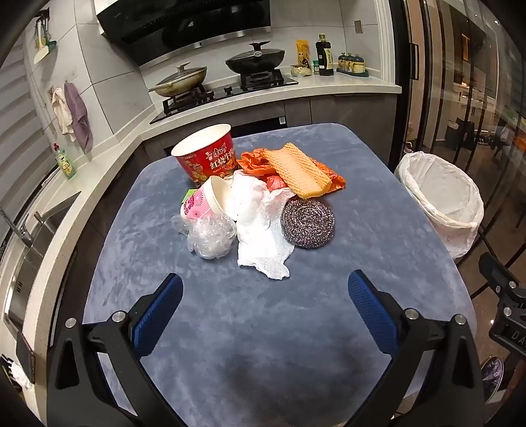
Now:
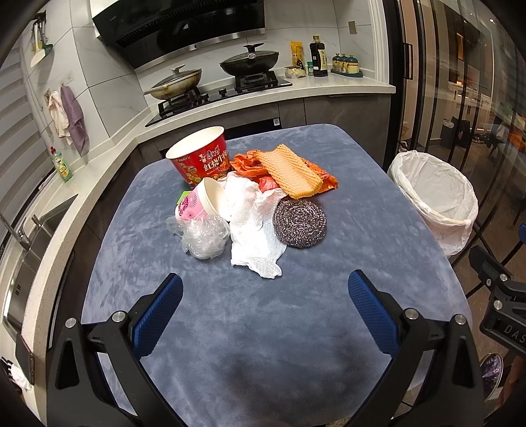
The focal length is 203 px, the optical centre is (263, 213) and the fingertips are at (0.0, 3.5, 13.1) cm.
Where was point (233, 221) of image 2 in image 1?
[240, 221]
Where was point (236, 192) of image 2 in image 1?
[243, 191]
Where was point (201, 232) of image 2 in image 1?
[207, 231]
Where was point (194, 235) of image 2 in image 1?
[200, 234]
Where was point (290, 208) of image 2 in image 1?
[298, 208]
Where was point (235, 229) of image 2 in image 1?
[242, 228]
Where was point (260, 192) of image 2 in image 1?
[268, 192]
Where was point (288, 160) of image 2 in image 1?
[296, 159]
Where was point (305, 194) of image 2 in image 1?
[313, 194]
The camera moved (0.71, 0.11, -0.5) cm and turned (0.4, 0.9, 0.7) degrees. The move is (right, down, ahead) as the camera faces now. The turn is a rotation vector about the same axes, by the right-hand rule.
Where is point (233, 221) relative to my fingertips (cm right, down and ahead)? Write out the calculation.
Same point in image 1: (240, 221)
Lens distortion: small
With the camera's turn undone = (240, 221) rotated by (-0.4, -0.9, -0.7) degrees = (237, 223)
Disparity in x = 237 - 233 = 4 px, too small to triangulate
Estimated depth ≈ 32.8 cm
Right of the camera ≈ -5.0 cm
Down from the camera ≈ 1.4 cm
Offset = (right, down, depth) - fingertips = (-5.0, 1.4, 32.8) - (0.0, 3.5, 13.1) = (-5.0, -2.1, 19.7) cm
Between the fingers? no
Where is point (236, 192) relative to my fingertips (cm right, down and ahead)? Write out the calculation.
Same point in image 1: (243, 191)
Lens distortion: small
With the camera's turn undone = (243, 191) rotated by (-0.4, -0.9, -0.7) degrees = (240, 193)
Disparity in x = 240 - 236 = 4 px, too small to triangulate
Estimated depth ≈ 33.3 cm
Right of the camera = (x - centre x) × depth / focal length = (236 - 263) × 33.3 / 203 = -4.4 cm
Down from the camera = (y - centre y) × depth / focal length = (192 - 213) × 33.3 / 203 = -3.4 cm
Offset = (right, down, depth) - fingertips = (-4.4, -3.4, 33.3) - (0.0, 3.5, 13.1) = (-4.4, -6.9, 20.2) cm
Between the fingers? no
